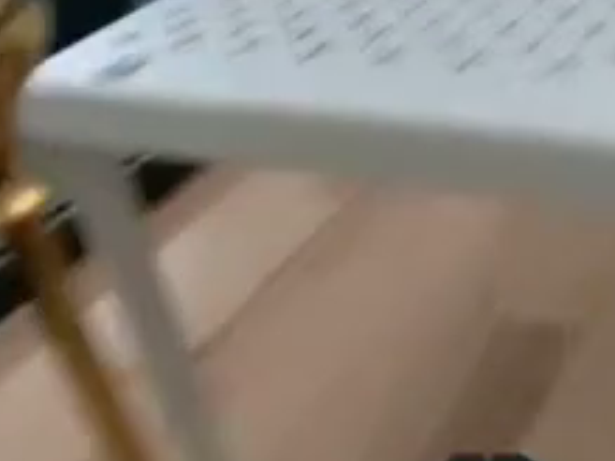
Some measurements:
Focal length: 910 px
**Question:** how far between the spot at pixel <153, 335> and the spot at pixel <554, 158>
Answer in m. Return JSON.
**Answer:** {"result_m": 0.136}

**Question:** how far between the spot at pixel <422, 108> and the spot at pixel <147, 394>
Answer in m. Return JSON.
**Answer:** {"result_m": 0.218}

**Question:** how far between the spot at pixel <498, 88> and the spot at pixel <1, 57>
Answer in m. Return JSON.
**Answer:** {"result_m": 0.079}

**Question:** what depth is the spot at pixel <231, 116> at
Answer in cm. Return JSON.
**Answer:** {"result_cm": 17.4}

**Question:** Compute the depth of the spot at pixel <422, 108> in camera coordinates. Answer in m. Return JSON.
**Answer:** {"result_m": 0.153}

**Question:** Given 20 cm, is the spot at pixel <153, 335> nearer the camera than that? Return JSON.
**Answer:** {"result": false}

